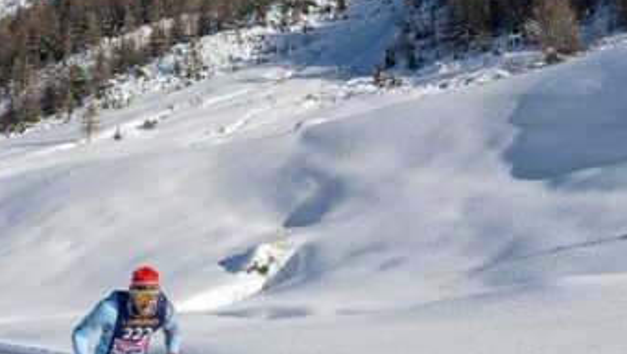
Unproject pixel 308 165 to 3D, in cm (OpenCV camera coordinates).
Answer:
(-15, -32, 2083)

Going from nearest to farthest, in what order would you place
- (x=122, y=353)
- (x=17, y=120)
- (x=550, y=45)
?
(x=122, y=353) → (x=550, y=45) → (x=17, y=120)

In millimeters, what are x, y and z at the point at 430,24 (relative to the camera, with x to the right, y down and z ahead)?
(7551, -9963, 52449)

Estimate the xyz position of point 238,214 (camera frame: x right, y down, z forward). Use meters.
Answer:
(-1.91, 0.95, 19.86)

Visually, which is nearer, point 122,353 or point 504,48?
point 122,353

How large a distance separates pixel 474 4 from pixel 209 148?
2882 centimetres

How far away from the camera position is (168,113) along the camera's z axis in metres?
49.4

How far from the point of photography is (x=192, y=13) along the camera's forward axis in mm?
72397

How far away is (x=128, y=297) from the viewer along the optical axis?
20.3 ft

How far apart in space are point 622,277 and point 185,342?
20.1ft

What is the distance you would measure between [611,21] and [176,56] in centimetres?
3501

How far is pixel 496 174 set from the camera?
17236 millimetres

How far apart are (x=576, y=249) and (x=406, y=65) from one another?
116ft

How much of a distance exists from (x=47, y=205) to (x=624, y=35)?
1132 inches

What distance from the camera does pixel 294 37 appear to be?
202 ft

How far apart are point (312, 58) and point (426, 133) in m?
37.3

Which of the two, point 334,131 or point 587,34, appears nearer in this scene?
point 334,131

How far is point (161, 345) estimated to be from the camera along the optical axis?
467 inches

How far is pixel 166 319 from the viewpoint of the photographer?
248 inches

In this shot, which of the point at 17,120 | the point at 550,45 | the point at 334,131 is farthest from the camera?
the point at 17,120

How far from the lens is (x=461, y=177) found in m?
17.6

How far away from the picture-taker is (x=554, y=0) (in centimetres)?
4012
